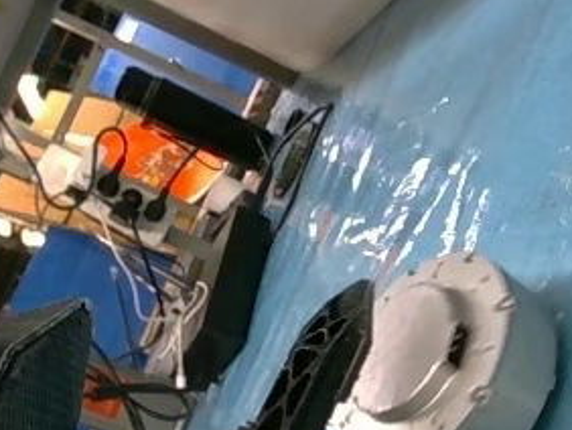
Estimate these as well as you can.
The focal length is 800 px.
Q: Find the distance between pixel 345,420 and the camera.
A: 33.0 centimeters
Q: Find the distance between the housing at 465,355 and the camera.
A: 28.5 centimeters
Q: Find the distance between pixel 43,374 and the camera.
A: 8.3 centimeters
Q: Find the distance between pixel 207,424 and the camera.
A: 76.5 centimeters
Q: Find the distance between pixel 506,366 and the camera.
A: 27.4 centimeters
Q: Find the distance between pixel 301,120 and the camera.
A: 101.4 centimeters
